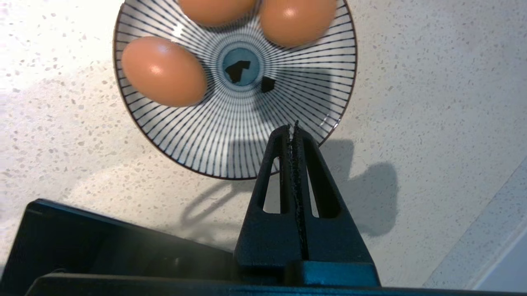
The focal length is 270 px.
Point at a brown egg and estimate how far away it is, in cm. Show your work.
Location: (295, 19)
Edges: (260, 23), (330, 23)
Size in pixels = 330 - 260 = 70 px
True size ~ 5.0 cm
Depth = focal length * true size / size in pixels = 270 * 5.0 / 70 = 19.3 cm
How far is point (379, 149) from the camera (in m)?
0.287
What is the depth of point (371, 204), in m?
0.310
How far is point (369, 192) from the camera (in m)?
0.303
